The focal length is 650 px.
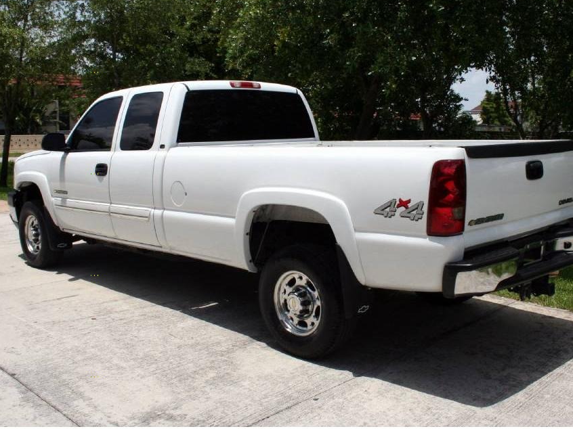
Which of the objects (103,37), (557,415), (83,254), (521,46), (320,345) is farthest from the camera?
(103,37)

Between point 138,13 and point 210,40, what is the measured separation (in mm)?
6743

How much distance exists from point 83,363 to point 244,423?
1517mm

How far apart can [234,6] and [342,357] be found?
1011 centimetres

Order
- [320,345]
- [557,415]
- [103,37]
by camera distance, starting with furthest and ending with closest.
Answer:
1. [103,37]
2. [320,345]
3. [557,415]

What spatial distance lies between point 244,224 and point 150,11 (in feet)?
38.9

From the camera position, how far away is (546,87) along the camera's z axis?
38.4ft

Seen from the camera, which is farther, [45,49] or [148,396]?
[45,49]

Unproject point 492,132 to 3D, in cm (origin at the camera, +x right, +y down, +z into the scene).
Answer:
(493, -197, 1553)

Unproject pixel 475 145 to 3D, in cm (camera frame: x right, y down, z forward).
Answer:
(120, -44, 413)

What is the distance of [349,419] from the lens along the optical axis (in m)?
3.79

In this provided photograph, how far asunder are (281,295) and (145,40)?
12.5 m

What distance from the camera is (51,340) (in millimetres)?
5200

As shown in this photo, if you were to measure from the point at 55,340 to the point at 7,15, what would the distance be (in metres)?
15.7

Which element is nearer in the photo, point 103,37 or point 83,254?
point 83,254

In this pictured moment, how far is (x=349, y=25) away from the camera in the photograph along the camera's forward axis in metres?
9.89

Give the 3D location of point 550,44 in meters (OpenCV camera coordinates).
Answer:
(4.67, -3.01, 11.38)

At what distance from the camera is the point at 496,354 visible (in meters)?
4.81

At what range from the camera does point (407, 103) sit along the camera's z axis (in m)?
14.2

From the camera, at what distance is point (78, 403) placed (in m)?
4.05

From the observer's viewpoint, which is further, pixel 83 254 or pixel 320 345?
pixel 83 254

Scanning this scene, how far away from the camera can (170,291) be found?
6660mm

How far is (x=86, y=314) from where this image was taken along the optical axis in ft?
19.4
